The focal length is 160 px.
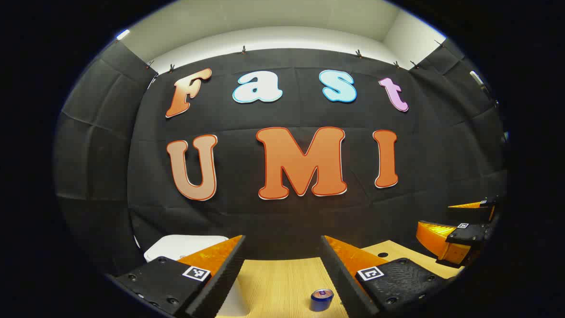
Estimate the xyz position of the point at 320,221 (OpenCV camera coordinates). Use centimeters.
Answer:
(17.5, 32.1, 62.5)

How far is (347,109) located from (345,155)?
0.869 feet

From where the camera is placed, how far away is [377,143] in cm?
66.3

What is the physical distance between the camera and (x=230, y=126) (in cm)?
66.4

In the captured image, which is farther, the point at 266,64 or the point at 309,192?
the point at 266,64

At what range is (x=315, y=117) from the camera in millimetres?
670

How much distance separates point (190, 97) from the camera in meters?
0.694

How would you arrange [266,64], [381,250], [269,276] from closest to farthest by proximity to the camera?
[269,276] → [381,250] → [266,64]

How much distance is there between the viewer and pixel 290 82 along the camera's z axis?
2.289ft

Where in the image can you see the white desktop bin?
[185, 243]

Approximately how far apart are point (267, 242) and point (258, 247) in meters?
0.057

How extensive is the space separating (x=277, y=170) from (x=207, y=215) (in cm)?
42.0

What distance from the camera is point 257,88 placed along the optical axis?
27.45 inches

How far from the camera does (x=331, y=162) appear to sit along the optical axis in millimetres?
629

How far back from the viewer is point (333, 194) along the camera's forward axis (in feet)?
2.059

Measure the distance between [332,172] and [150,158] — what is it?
96.6 cm

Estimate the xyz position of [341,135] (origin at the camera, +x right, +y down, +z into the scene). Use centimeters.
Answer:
(26.4, -12.1, 64.4)

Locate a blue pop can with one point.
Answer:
(321,300)

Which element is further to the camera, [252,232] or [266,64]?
[266,64]

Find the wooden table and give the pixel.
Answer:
(281, 282)
